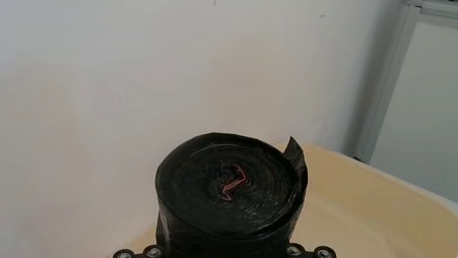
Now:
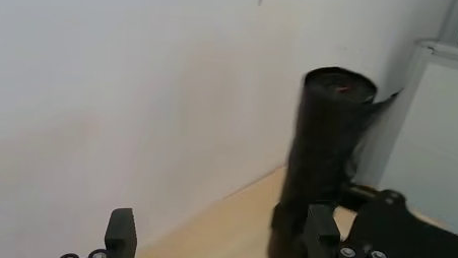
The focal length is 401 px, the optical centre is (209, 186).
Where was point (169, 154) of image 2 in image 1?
[133, 150]
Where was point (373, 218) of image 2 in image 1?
moved
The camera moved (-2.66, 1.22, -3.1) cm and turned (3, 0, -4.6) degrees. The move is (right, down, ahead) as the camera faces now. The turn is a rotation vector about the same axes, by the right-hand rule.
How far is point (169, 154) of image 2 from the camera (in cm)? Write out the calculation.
In image 1: (133, 150)
Lens distortion: small
Corrected for the turn = (133, 150) rotated by (-3, 0, 4.6) degrees = (136, 165)
Disparity in x = 136 - 169 = -33 px
Pixels from centre = 136 - 209 = -73 px
Depth = (focal length * move right - pixels from centre * move ahead) / disparity = (401 * (-2.66) - (-73) * (-3.1)) / (-33) = (-1066.66 - 226.3) / (-33) = -1292.96 / (-33) = 39.2 cm
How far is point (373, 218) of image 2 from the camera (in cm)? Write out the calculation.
In image 1: it moved, so can't triangulate
Estimated depth ≈ 26.9 cm
